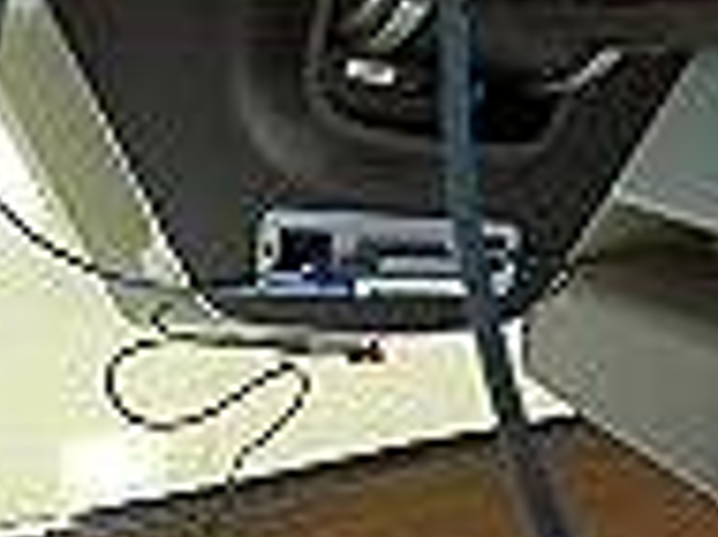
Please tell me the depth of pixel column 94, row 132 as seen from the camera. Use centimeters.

37.4 centimeters.

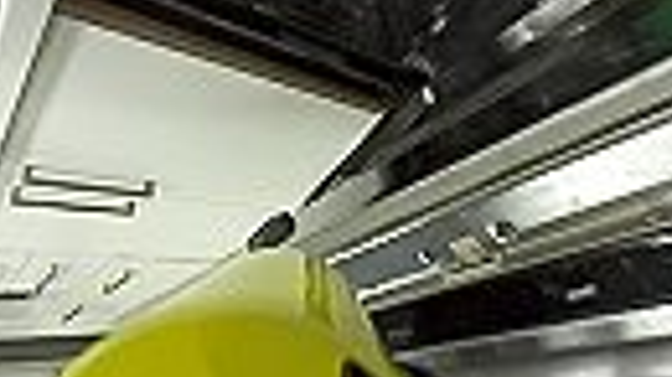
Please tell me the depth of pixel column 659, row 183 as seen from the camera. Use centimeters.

19.4 centimeters.

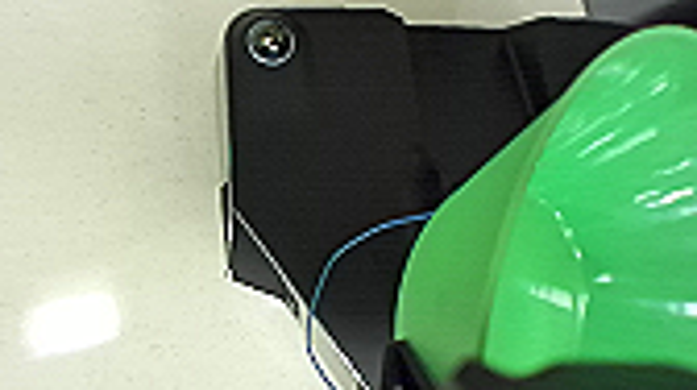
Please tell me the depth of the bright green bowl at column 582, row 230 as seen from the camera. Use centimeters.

18.9 centimeters.

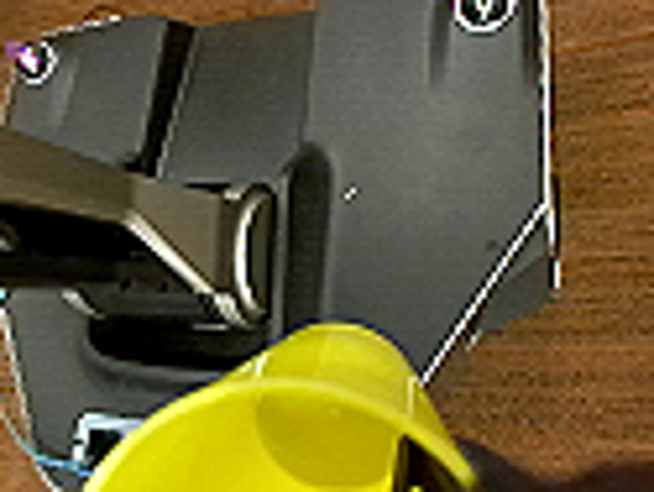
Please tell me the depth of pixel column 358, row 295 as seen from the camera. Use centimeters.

41.6 centimeters.

